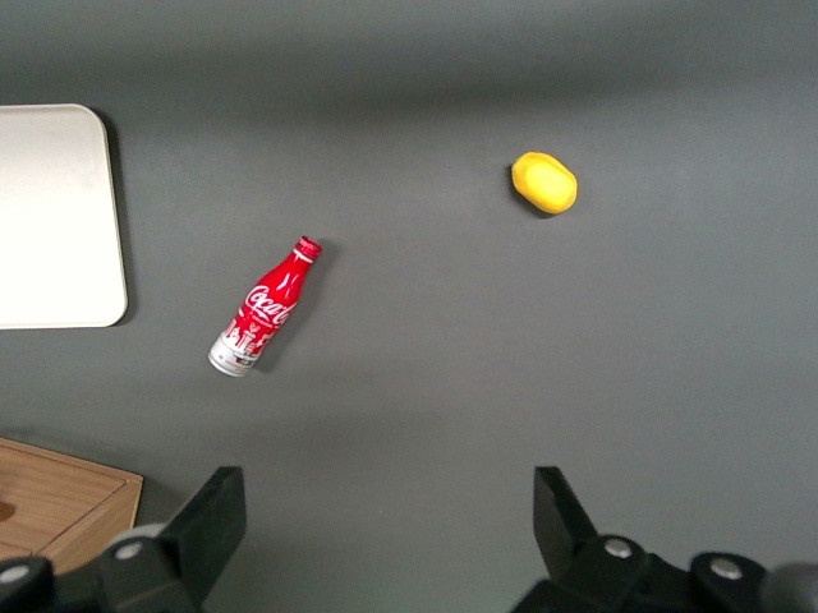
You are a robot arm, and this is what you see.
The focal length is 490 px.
Question: For a two-finger grasp, how wide is the red cola bottle, in centimeters?
Answer: around 5.4 centimeters

Question: Work out how long the red cola bottle is. Measure in centimeters.
Answer: around 19.6 centimeters

Question: How far does the cabinet lie from the point of view of this shot, in centimeters?
Answer: around 59.2 centimeters

Question: How far into the scene is the red cola bottle, counting from the camera, in centimeters?
Answer: around 58.1 centimeters

